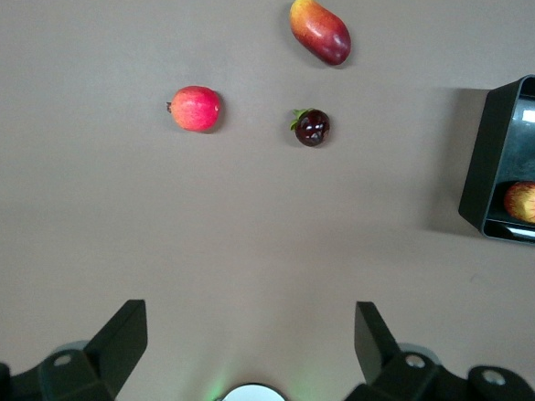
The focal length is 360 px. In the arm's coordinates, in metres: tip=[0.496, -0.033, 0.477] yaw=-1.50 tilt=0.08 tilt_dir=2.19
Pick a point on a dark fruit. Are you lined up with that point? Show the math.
Dark fruit: pixel (311, 126)
Going straight down, the gripper lands at: (285, 185)
Error right in the image ≈ 0.044 m
Error up in the image ≈ 0.102 m
Image right, in the arm's axes = (cos(yaw), sin(yaw)) = (cos(-1.50), sin(-1.50)) = (0.071, -0.997)
Image up, in the arm's axes = (-sin(yaw), cos(yaw)) = (0.997, 0.071)
Move = error right × image right + error up × image up = 0.044 × (0.071, -0.997) + 0.102 × (0.997, 0.071) = (0.105, -0.037) m
Goal = tip + move = (0.496, -0.033) + (0.105, -0.037) = (0.601, -0.070) m
Distance to move = √(0.105² + (-0.037)²) = 0.111 m
Lined up (within 0.02 m)? 0.111 ≥ 0.02, so no
